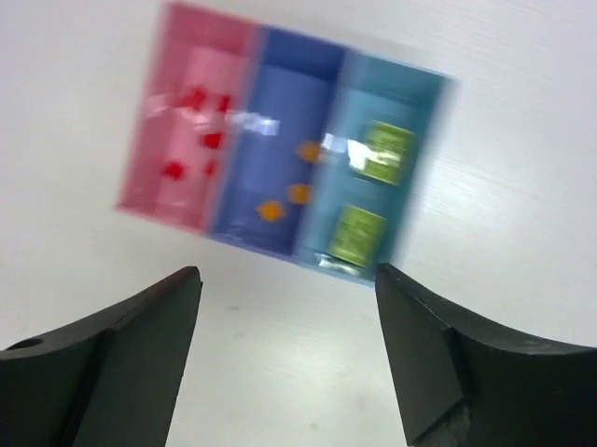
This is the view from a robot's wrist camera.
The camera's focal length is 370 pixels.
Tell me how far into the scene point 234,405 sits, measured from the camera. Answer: 37.0 centimetres
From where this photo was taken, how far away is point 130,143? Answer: 35.3 centimetres
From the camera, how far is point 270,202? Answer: 34.9 centimetres
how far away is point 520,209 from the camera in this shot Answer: 34.3 centimetres
